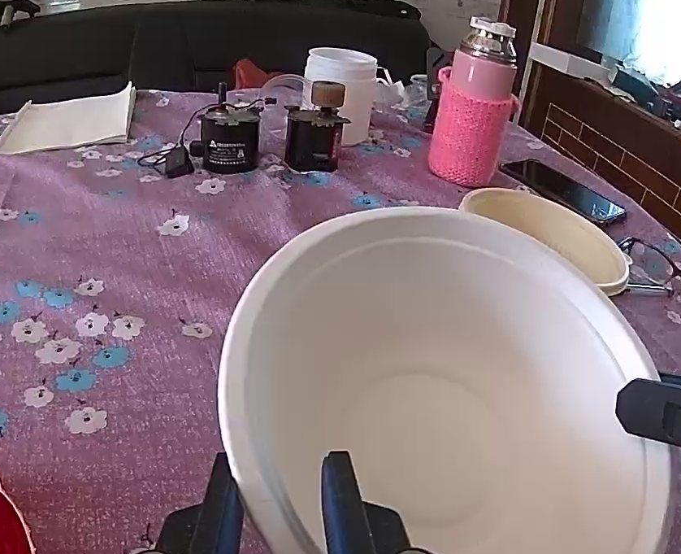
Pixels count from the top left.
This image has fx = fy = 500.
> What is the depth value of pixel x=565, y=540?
5.5 in.
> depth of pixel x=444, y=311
7.4 in.
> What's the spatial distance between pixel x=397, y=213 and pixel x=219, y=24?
58.3 in.
